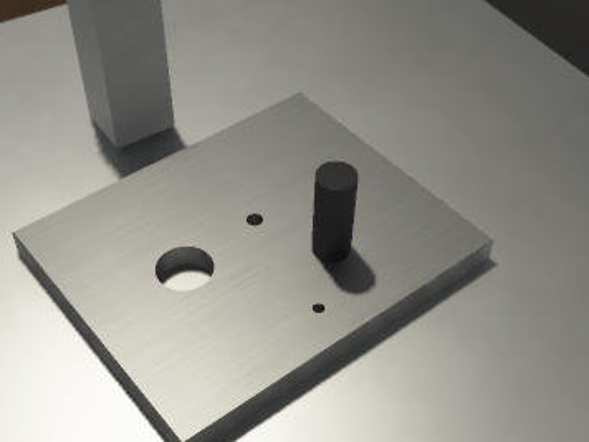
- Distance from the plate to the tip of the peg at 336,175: 1.5 inches
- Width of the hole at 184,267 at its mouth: 0.9 inches
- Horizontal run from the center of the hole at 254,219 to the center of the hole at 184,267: 1.5 inches
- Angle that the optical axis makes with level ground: 45°
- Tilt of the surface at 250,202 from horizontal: 0°
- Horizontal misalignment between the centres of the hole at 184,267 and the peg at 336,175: 2.3 inches
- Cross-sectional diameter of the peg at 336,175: 0.6 inches
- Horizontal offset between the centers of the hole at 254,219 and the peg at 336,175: 1.3 inches
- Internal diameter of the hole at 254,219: 0.3 inches
